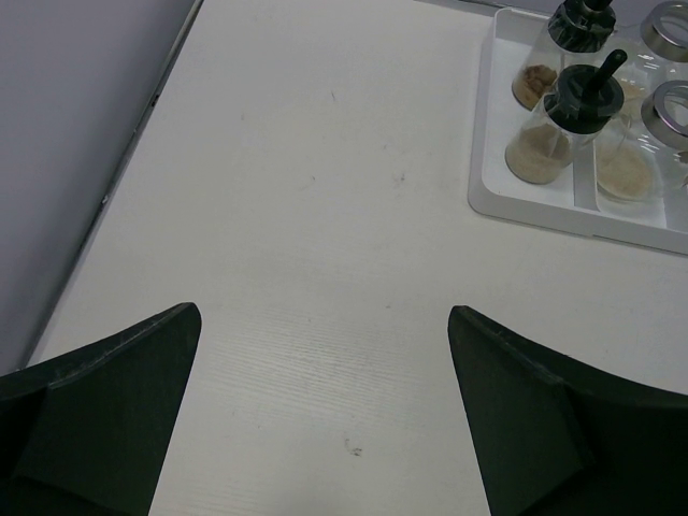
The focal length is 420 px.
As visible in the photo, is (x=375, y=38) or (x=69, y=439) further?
(x=375, y=38)

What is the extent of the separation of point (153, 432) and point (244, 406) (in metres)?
0.254

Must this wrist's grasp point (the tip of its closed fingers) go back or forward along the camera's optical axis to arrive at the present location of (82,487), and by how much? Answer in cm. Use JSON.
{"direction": "back", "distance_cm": 6.5}

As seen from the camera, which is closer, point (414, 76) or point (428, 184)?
point (428, 184)

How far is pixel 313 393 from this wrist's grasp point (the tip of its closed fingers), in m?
0.234

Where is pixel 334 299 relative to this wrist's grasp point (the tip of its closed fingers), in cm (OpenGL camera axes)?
(0.1, -1.5, -24.6)

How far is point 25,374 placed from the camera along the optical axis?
0.277 feet

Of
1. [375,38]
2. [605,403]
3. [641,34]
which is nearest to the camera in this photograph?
[605,403]

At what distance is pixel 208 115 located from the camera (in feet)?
1.523

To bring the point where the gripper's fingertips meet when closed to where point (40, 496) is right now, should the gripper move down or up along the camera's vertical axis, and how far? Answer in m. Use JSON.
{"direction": "down", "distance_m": 0.024}

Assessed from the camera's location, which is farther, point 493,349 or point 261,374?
point 261,374

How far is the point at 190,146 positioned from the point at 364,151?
187 millimetres

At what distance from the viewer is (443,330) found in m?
0.390

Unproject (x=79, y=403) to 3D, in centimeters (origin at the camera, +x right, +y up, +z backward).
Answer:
(-5.2, -2.8, -8.3)

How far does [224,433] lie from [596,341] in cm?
35.0

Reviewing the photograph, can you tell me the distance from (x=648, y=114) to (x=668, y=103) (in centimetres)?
1.9

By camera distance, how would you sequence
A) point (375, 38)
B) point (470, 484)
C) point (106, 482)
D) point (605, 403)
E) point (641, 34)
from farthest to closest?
point (375, 38) → point (641, 34) → point (470, 484) → point (106, 482) → point (605, 403)

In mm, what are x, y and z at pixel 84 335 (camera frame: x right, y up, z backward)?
(-226, -63, -369)

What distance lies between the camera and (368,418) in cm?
35.8

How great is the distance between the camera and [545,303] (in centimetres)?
40.6

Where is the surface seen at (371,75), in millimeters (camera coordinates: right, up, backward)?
(38, 226, -500)

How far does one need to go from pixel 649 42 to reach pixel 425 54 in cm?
23.2

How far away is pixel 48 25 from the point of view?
0.351 m

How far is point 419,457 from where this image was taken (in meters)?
0.349

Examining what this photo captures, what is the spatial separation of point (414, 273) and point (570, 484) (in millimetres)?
343

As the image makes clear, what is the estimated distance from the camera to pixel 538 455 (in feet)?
0.267

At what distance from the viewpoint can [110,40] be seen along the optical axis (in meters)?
0.428
